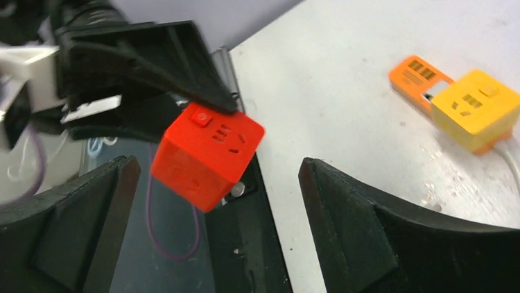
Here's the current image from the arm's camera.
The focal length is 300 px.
(1) If I'm looking through this camera, how far away is the yellow cube adapter @ <475, 105>? Round it.
Solution: 32cm.
(2) Align with the yellow cube adapter @ <475, 105>: left or right?
Solution: Right.
(3) How far forward, along the gripper's axis, is the red plug @ <208, 145> from the tips of the jaws? Round it.
Solution: 4cm.
